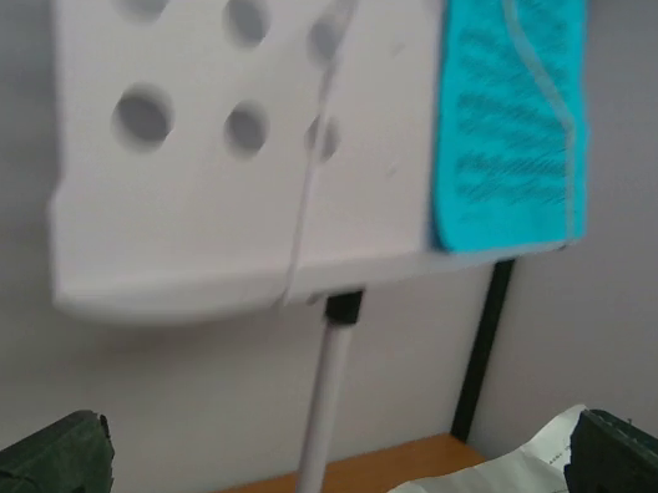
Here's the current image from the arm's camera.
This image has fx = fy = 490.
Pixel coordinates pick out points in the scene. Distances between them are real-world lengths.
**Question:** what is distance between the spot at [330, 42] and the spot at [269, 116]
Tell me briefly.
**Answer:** ~1.9 inches

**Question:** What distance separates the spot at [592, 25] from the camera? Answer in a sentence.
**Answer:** That's 34.5 inches.

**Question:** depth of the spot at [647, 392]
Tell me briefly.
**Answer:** Around 30.8 inches.

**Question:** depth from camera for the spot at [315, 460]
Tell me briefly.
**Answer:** 13.4 inches.

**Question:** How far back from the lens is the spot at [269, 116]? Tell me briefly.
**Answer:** 7.7 inches.

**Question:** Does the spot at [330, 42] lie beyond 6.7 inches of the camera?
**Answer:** Yes.

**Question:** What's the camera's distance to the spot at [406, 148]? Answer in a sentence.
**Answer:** It's 10.5 inches away.

